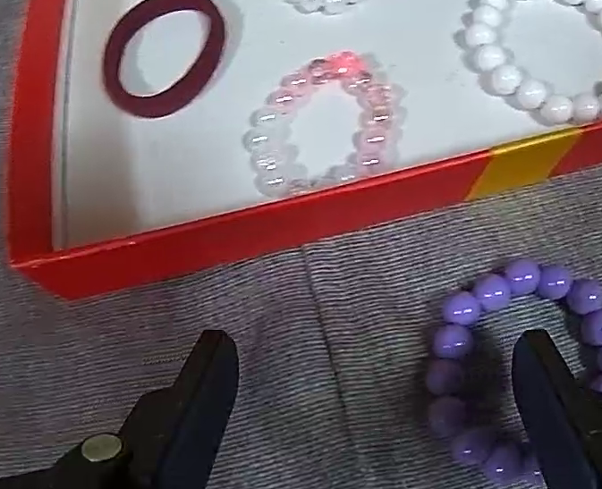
How far are point (463, 362) and point (529, 77) from each other? Report lengths in centimeters.
Answer:
9.0 centimeters
camera to point (529, 77) distance pls
Report lengths in centimeters.
Answer:
15.4 centimeters
Let me know the depth of point (206, 126). Report lengths in centimeters.
Answer:
16.5 centimeters
What's the extra depth of point (247, 146) beyond point (426, 308)? Report lengths in centimeters.
Answer:
2.2 centimeters
distance from camera to point (463, 362)? Report lengths in centimeters.
Answer:
13.1 centimeters
How far does the camera sit from point (588, 375)? Report lengths in centimeters.
Answer:
12.5 centimeters
